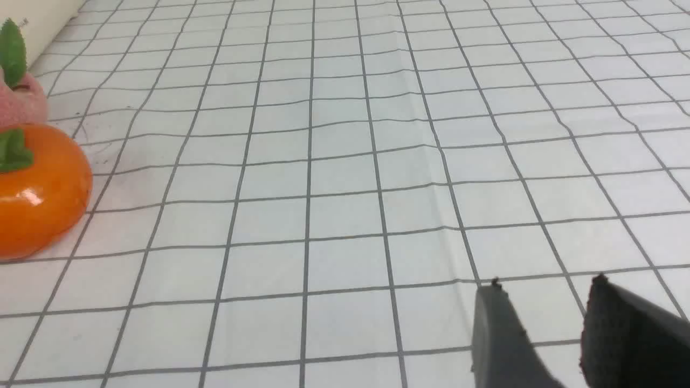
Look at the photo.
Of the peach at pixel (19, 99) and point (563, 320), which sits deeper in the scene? The peach at pixel (19, 99)
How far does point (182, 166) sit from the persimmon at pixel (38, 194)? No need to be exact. 4 inches
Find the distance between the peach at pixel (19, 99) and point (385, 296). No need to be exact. 12 inches
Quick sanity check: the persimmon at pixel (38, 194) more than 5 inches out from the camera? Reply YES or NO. YES
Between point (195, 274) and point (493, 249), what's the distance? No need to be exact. 7 inches
